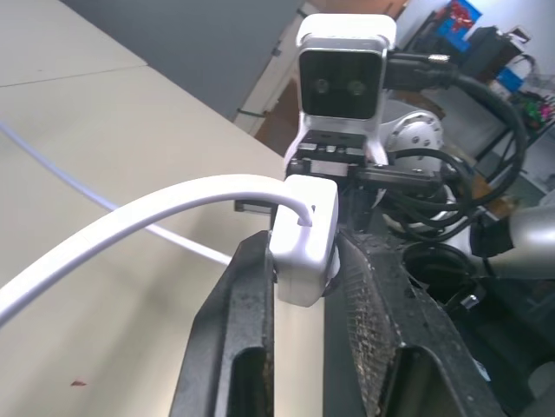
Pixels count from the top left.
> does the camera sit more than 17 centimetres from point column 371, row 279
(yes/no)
No
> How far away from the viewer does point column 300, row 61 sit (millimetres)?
176
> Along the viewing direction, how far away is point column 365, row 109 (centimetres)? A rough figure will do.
19
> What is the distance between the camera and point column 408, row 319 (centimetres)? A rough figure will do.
6
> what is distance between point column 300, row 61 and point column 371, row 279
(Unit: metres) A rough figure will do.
0.14
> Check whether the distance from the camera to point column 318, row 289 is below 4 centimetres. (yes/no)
No
